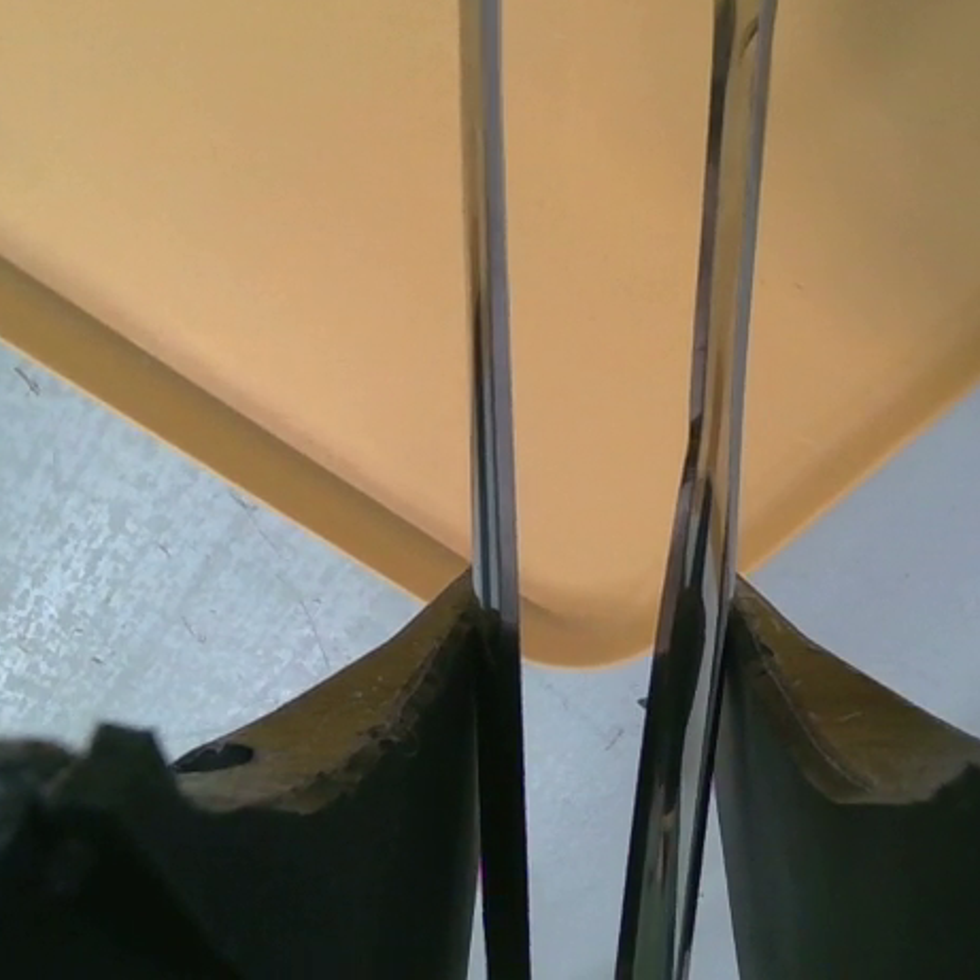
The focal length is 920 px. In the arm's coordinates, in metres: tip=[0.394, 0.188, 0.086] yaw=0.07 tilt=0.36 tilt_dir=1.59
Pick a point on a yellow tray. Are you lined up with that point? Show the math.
Yellow tray: at (126, 145)
Going straight down, the gripper lands at: (594, 381)
Gap right in the image: about -0.094 m
Gap up in the image: about 0.056 m
Image right, in the arm's axes = (cos(yaw), sin(yaw)) = (cos(0.07), sin(0.07)) = (0.998, 0.070)
Image up, in the arm's axes = (-sin(yaw), cos(yaw)) = (-0.070, 0.998)
Move = gap right * image right + gap up * image up = -0.094 * (0.998, 0.070) + 0.056 * (-0.070, 0.998) = (-0.098, 0.049) m
Target = tip + move = (0.394, 0.188) + (-0.098, 0.049) = (0.296, 0.237) m
Distance to move = sqrt((-0.098)^2 + 0.049^2) = 0.110 m
Lined up (within 0.02 m)? 0.110 >= 0.02, so no
